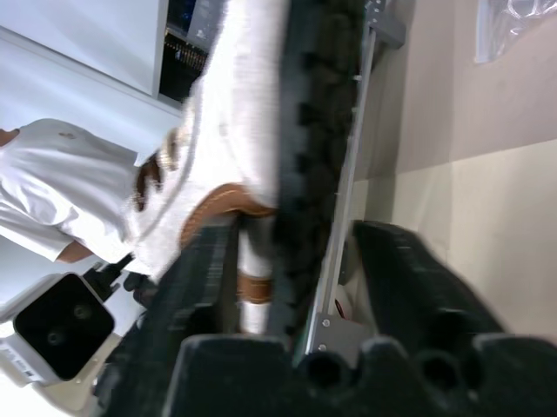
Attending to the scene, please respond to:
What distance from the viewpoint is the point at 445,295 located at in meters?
0.07

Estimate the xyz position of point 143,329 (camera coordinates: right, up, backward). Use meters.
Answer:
(-0.027, -0.025, -0.069)

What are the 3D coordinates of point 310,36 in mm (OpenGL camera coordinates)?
(10, 49, -99)

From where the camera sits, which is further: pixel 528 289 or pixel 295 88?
pixel 528 289

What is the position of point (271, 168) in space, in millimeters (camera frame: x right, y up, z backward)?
(-1, 13, -111)

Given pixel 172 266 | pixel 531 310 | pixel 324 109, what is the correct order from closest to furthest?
pixel 172 266, pixel 324 109, pixel 531 310

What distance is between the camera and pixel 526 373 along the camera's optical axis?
0.06m

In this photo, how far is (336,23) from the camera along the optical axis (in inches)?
4.00

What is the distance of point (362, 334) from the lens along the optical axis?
0.34 m

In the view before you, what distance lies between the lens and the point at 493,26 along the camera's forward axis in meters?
0.33

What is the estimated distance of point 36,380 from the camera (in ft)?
0.55

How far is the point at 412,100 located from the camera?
1.423ft

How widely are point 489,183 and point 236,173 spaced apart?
253 mm

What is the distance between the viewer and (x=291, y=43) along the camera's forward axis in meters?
0.10

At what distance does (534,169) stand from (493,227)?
5.0cm

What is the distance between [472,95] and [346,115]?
28.9cm

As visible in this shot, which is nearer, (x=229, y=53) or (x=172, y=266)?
(x=172, y=266)

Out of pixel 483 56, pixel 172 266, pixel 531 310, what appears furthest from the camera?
pixel 483 56

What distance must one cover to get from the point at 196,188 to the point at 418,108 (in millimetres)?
366

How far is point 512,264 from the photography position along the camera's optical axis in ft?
0.79

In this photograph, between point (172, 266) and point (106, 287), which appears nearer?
point (172, 266)

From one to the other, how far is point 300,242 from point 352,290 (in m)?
0.30
